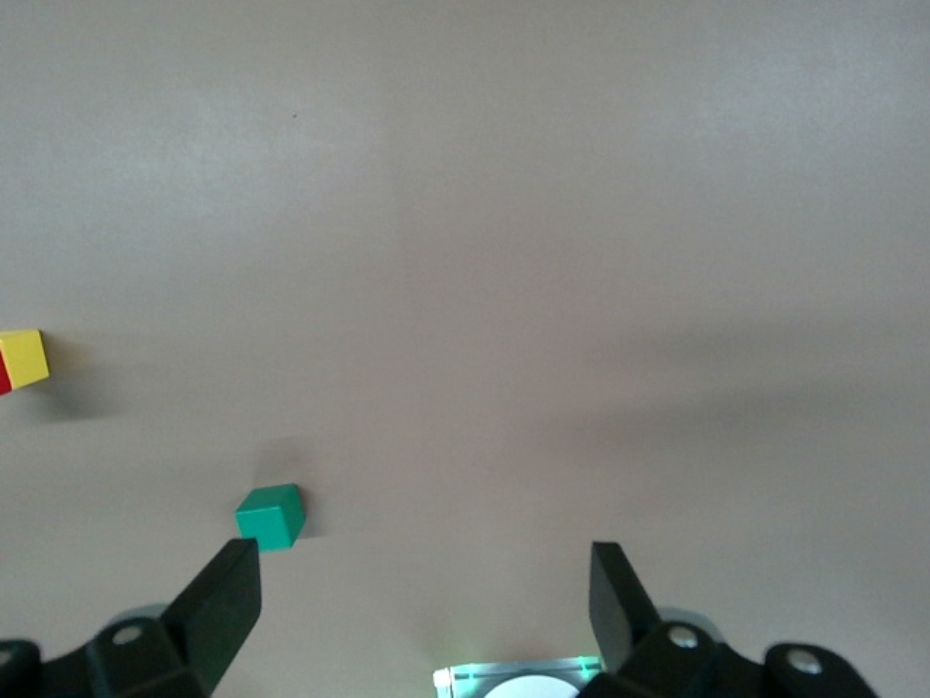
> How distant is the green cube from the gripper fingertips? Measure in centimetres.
Something like 44.7 centimeters.
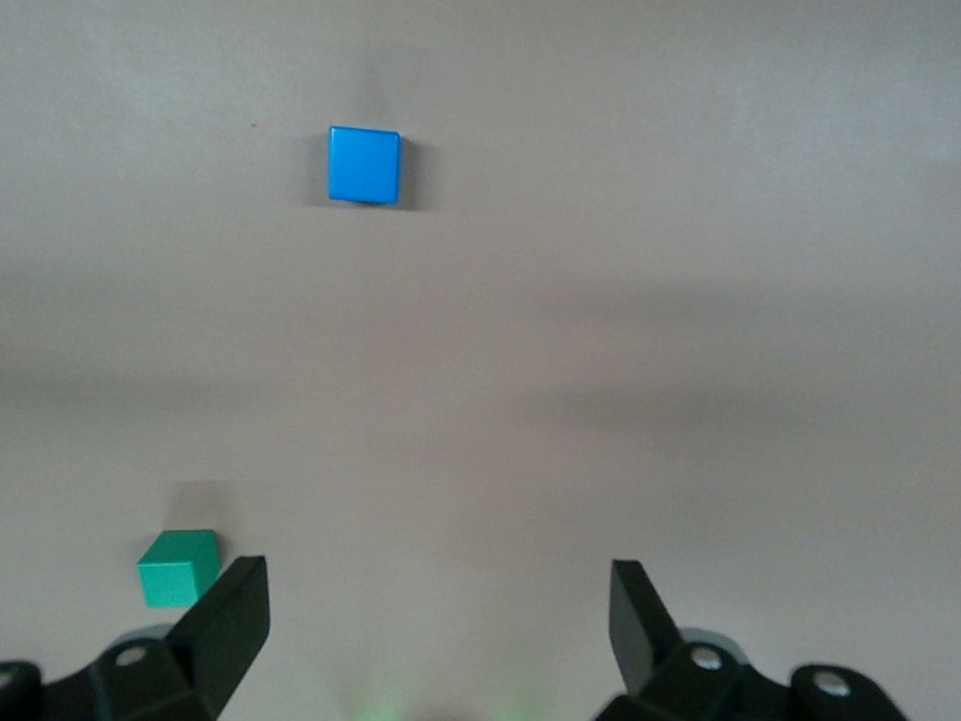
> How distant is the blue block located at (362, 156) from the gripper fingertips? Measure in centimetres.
Something like 32.9 centimeters.
